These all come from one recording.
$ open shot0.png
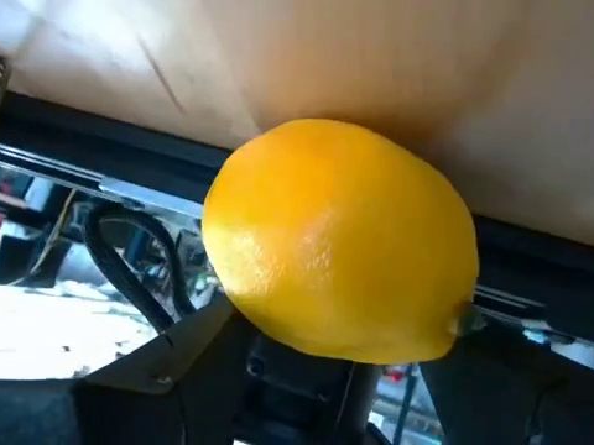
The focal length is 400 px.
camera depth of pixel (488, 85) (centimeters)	6
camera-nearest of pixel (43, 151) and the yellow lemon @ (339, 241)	yellow lemon @ (339, 241)
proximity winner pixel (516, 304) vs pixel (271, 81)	pixel (271, 81)
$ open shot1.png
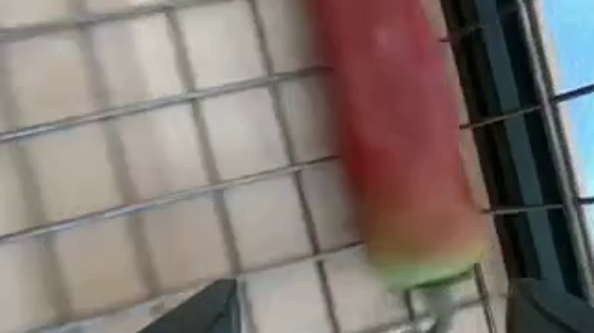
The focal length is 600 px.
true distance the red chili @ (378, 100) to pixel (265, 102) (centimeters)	4
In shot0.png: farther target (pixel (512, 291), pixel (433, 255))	pixel (512, 291)
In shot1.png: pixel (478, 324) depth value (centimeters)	19
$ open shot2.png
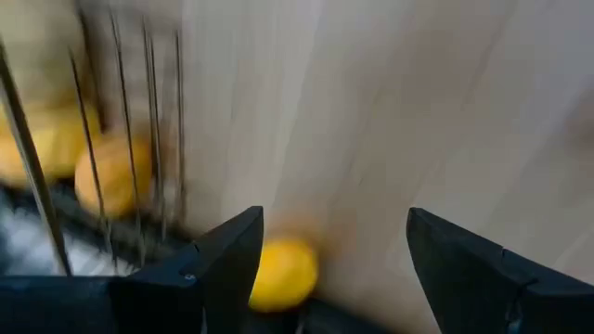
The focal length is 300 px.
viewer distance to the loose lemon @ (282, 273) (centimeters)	23
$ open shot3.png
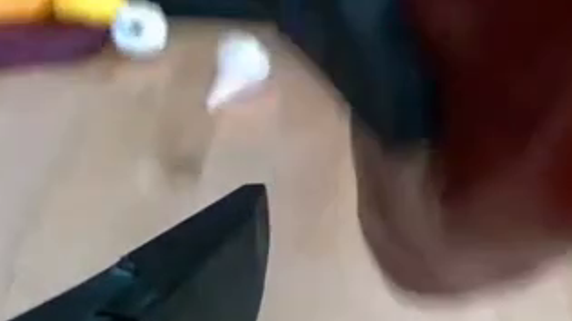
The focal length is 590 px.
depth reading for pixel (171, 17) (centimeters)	59
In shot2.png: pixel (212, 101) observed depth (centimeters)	22
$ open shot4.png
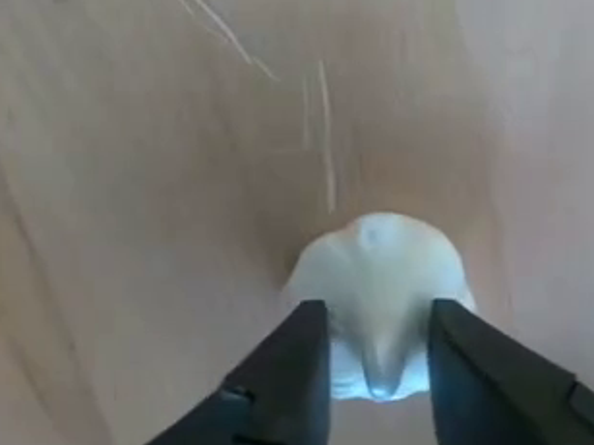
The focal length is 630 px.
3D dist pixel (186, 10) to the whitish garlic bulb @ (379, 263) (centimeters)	6
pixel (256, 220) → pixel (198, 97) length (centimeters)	3
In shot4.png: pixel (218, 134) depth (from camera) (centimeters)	12
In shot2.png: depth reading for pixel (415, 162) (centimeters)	19
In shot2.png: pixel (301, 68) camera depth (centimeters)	19
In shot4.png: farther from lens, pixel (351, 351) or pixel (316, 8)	pixel (316, 8)
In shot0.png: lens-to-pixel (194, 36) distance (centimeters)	8
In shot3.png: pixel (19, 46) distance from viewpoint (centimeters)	52
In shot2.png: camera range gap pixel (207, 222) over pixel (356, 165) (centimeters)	7
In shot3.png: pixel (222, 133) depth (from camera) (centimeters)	46
